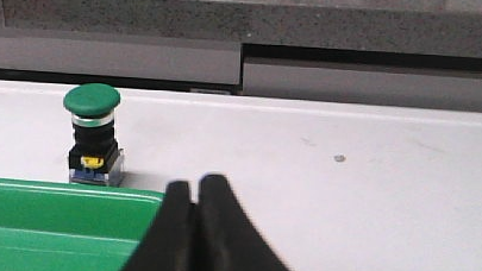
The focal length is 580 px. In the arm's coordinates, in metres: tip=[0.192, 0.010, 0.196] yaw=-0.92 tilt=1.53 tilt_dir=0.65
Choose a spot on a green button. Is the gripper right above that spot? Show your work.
Green button: pixel (91, 101)
Where the gripper would land: below the picture
Error right in the picture ≈ -0.072 m
Error up in the picture ≈ 0.254 m
Picture right, in the arm's axes = (cos(yaw), sin(yaw)) = (cos(-0.92), sin(-0.92)) = (0.606, -0.796)
Picture up, in the arm's axes = (-sin(yaw), cos(yaw)) = (0.796, 0.606)
Move = error right × picture right + error up × picture up = -0.072 × (0.606, -0.796) + 0.254 × (0.796, 0.606) = (0.159, 0.211) m
New position = tip + move = (0.192, 0.010) + (0.159, 0.211) = (0.351, 0.221) m
Distance to move = √(0.159² + 0.211²) = 0.264 m
Lined up (within 0.02 m)? 0.264 ≥ 0.02, so no
